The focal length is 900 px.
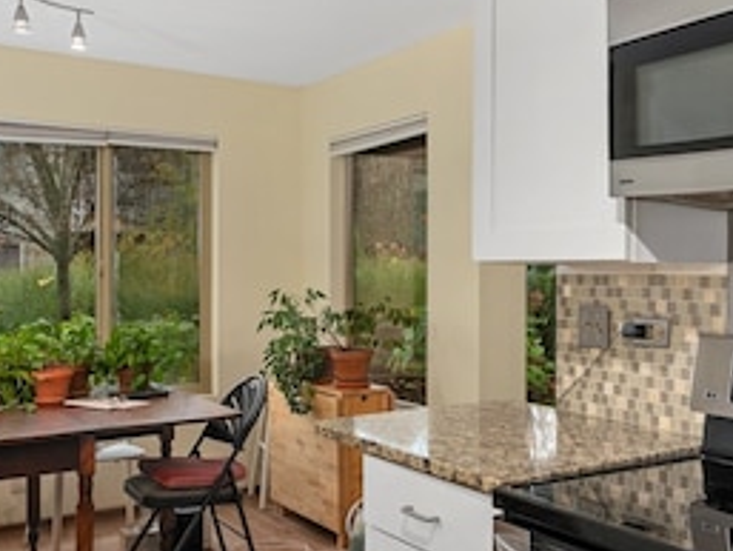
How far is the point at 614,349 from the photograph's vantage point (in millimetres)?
2140

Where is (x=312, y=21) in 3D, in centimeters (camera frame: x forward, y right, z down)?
(389, -21, -109)

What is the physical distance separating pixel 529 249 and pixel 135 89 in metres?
3.34

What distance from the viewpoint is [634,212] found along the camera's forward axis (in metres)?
1.73

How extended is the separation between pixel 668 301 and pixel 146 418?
208 centimetres

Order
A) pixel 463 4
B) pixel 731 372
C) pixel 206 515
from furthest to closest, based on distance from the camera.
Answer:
pixel 206 515, pixel 463 4, pixel 731 372

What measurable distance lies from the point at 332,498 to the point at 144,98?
227 centimetres

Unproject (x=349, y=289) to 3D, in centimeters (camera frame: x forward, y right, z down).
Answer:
(504, -7, 8)

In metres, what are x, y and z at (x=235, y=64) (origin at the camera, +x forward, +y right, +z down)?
(4.72, -0.65, -1.09)

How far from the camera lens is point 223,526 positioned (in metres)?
4.46

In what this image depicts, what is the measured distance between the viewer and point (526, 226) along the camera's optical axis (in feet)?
6.49

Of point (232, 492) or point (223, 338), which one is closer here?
point (232, 492)

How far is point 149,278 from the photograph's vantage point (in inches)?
198

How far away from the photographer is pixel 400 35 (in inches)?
160

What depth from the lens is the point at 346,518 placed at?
4.11 meters

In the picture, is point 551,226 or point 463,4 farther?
point 463,4

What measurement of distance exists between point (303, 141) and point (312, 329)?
1.27 meters

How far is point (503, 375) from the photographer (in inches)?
153

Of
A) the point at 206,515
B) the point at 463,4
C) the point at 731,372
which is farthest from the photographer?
the point at 206,515

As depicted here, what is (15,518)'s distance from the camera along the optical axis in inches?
182

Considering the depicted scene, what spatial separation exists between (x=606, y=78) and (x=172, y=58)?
329 cm

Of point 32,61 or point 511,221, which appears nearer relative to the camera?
point 511,221

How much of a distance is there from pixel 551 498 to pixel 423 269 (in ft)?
9.69
